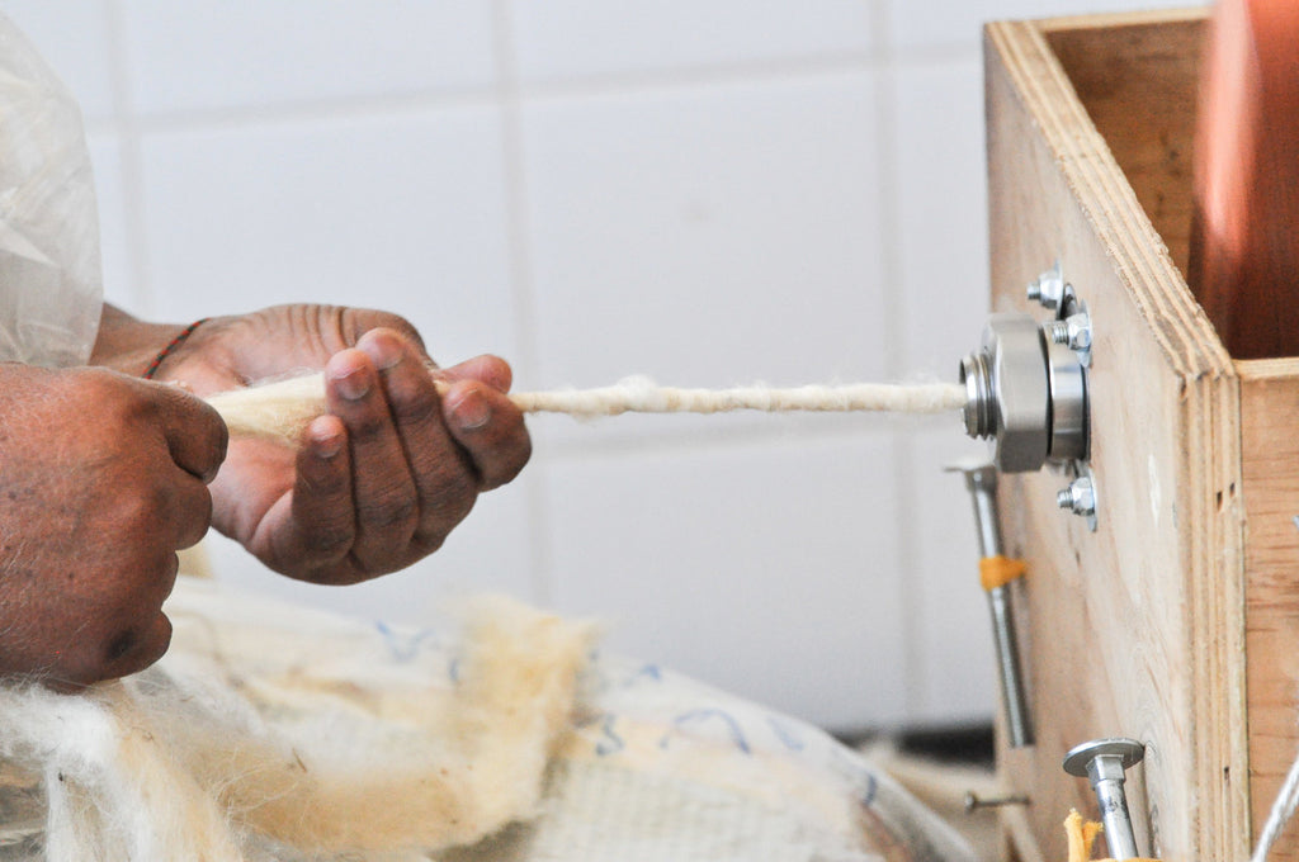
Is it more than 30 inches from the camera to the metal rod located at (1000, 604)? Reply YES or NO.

YES.

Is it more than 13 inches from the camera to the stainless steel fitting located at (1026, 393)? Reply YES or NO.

YES.

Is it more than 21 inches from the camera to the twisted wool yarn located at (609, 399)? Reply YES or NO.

YES.

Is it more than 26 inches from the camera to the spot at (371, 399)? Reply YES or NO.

YES.

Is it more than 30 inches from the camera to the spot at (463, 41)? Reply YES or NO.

YES.

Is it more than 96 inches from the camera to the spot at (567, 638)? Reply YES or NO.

NO.

